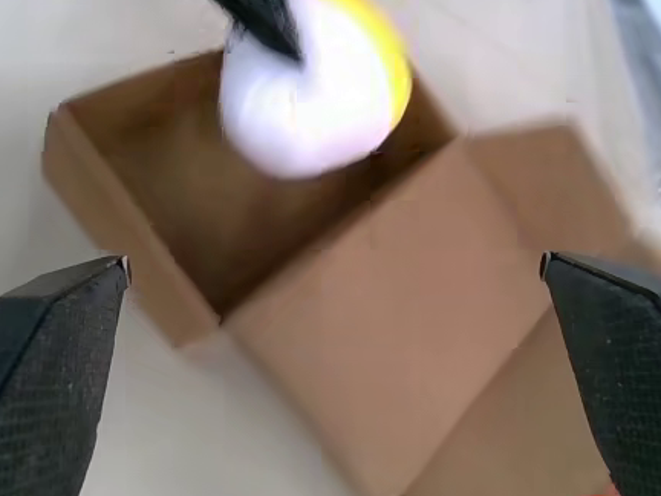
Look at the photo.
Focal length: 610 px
depth from camera for pixel (412,455)
(in millimeters) Use a full sentence.
The depth at pixel (412,455) is 211mm.

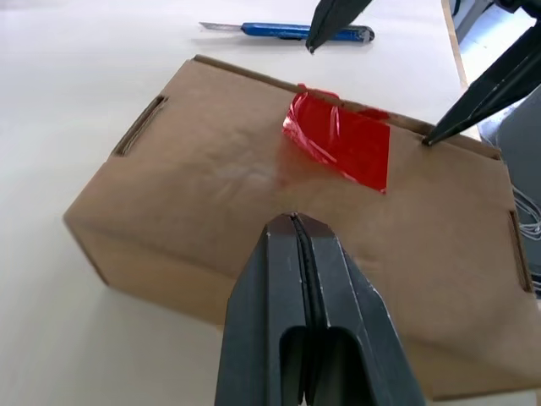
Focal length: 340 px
depth from camera for pixel (401,136)
(in millimeters) Use a full sentence.
The depth at pixel (401,136) is 139mm.

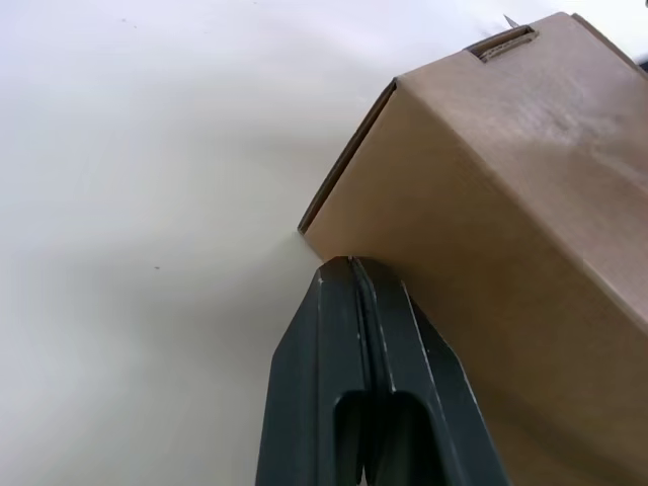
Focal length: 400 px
depth from camera for pixel (272,377)
(in millimeters) Use a full sentence.
The depth at pixel (272,377) is 61mm.

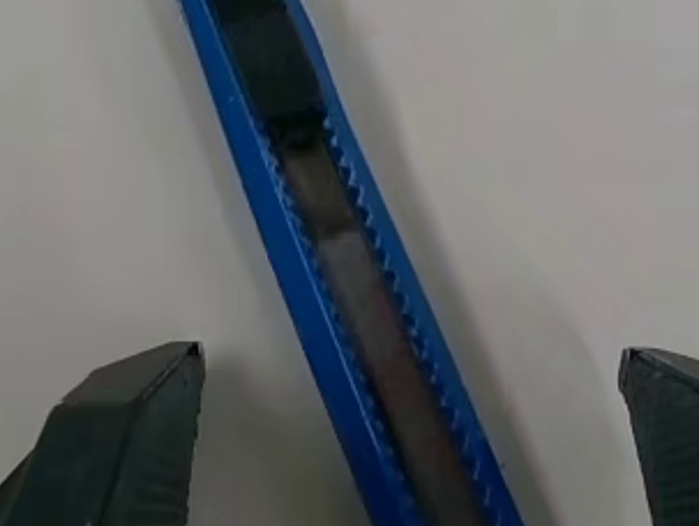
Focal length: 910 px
depth from camera for pixel (584,268)
(in millimeters) Use a full sentence.
The depth at pixel (584,268) is 115mm.

